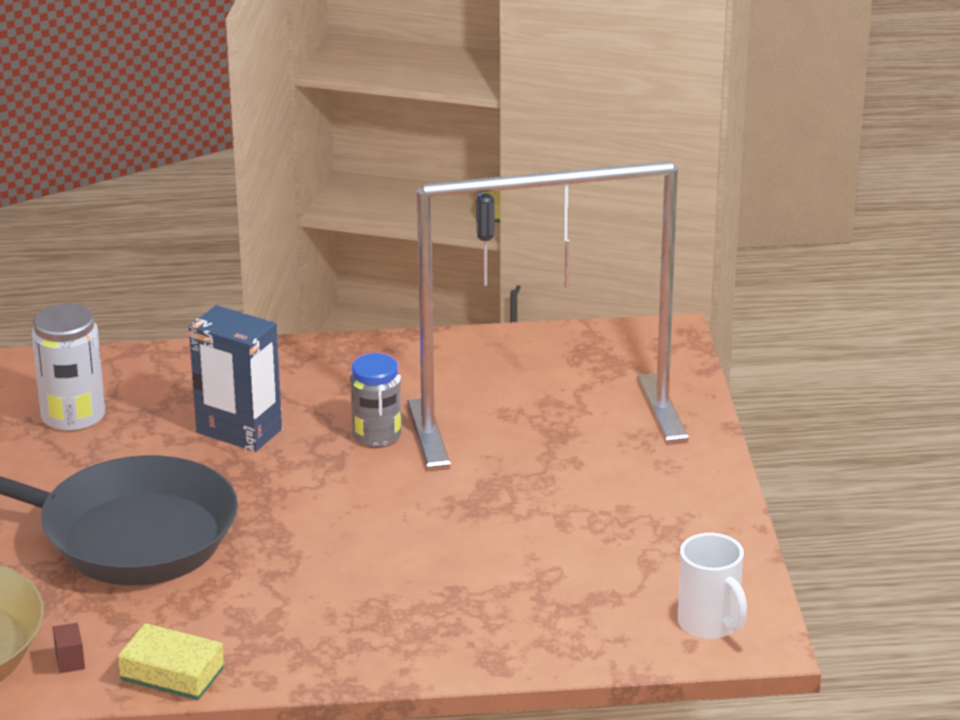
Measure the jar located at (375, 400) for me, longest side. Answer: 0.12 meters
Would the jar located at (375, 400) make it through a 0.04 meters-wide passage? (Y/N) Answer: N
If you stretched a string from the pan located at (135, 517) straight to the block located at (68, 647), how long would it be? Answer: 0.31 meters
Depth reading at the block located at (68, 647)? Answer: 2.93 meters
